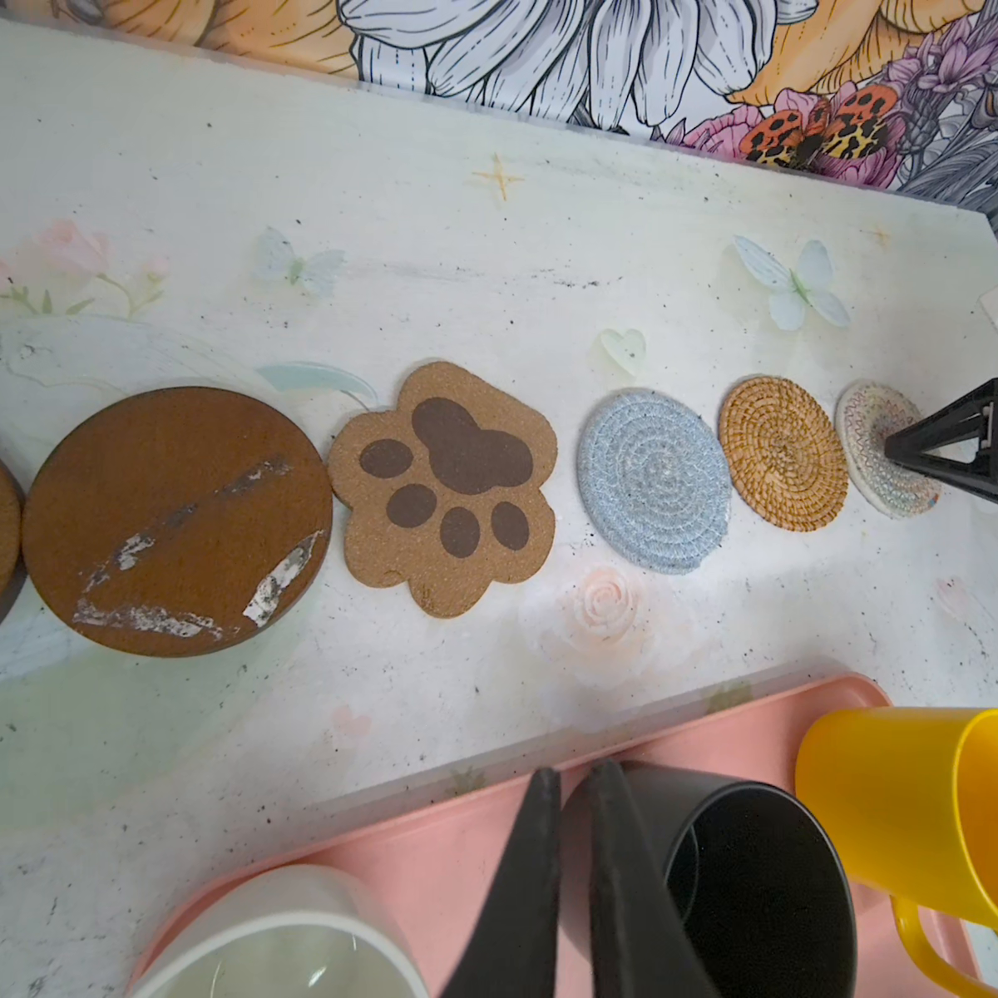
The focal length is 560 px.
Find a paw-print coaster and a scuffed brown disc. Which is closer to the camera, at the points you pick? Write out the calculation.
Paw-print coaster: pixel (441, 469), depth ≈ 28.9 cm
Scuffed brown disc: pixel (180, 501), depth ≈ 23.6 cm
Depths: 23.6 < 28.9
Closer to the camera: scuffed brown disc
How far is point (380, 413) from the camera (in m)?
0.287
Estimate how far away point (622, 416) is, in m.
0.344
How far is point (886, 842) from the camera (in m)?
0.252
